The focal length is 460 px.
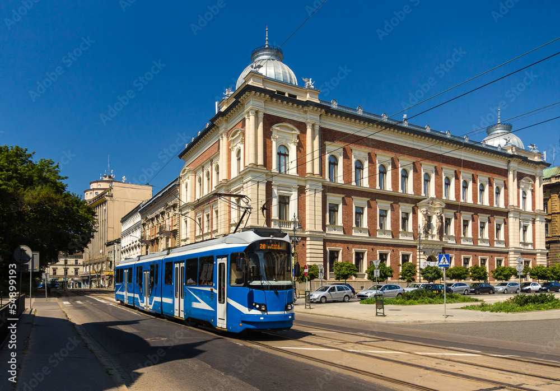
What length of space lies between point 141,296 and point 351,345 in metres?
15.0

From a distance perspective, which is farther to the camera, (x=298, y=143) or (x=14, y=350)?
(x=298, y=143)

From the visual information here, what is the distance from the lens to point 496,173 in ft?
191

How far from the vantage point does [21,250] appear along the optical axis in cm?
1510

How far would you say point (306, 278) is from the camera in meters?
39.0

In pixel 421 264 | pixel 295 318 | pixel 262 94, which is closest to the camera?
pixel 295 318

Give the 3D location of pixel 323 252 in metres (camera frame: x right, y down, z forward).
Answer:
(3.97, 5.25, 42.25)

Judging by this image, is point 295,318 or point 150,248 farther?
point 150,248

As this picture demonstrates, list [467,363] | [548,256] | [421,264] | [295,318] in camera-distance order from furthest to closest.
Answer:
1. [548,256]
2. [421,264]
3. [295,318]
4. [467,363]

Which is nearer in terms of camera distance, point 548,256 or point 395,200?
point 395,200

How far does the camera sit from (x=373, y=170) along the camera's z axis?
47031 mm

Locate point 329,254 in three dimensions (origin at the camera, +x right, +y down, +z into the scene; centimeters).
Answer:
(456, 545, 4300)

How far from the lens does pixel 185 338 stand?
14.2 meters

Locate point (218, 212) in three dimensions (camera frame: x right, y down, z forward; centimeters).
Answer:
(-605, 168, 4553)

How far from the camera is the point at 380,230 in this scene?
47.0 m

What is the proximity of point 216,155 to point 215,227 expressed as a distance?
24.5ft

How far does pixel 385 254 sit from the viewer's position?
4738 cm

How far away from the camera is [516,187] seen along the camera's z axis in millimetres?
59812

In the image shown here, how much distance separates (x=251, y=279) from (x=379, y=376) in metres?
5.77

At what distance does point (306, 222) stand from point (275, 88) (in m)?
12.5

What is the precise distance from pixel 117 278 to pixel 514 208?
49.5m

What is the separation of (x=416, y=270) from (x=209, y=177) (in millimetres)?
23996

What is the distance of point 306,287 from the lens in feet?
132
